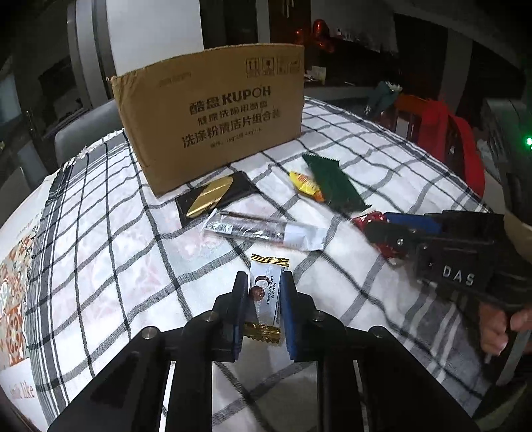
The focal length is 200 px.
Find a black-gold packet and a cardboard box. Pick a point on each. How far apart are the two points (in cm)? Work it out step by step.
Black-gold packet: pixel (224, 191), depth ≈ 20.6 cm
Cardboard box: pixel (196, 113), depth ≈ 18.2 cm
Offset across the image ≈ 8.7 cm
Depth offset = 20.6 − 18.2 = 2.4 cm
Distance = √(offset across the image² + depth offset²) = √(8.7² + 2.4²) = 9.0 cm
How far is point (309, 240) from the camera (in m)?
0.161
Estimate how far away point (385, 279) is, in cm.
14.2
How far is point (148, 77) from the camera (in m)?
0.126
